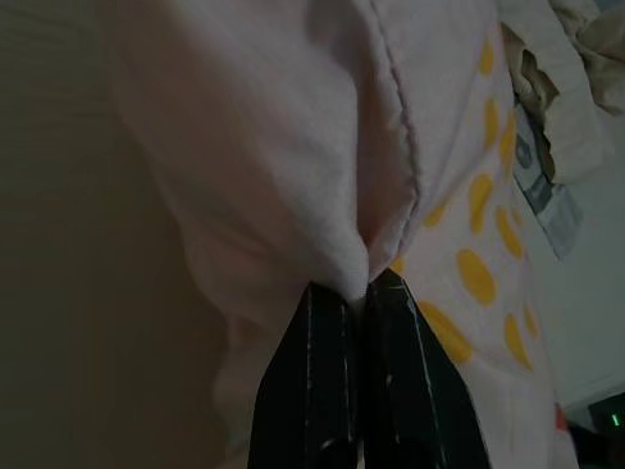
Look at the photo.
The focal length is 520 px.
Query: Which is the more faraway one, pixel 275,276 or pixel 291,397?
Result: That would be pixel 275,276.
Query: Which is the more faraway one, pixel 425,54 or pixel 445,247?
Result: That would be pixel 445,247.
Query: Which is the more faraway one, pixel 398,117 or pixel 603,119?
Result: That would be pixel 603,119.
Query: Give me the direct distance from pixel 275,276 to pixel 398,117. A rough figure will do.
Result: About 4 centimetres, straight-line.
Query: Could you tell me how far apart pixel 269,185 and pixel 603,119 really are? A rough figure will do.
Result: About 90 centimetres, straight-line.
Query: In this photo, does pixel 269,185 lie less than 10 centimetres from the point the shot was taken from?
Result: Yep
Query: Please determine how far apart pixel 291,397 and pixel 445,247 are. A rough figure will do.
Result: approx 7 centimetres
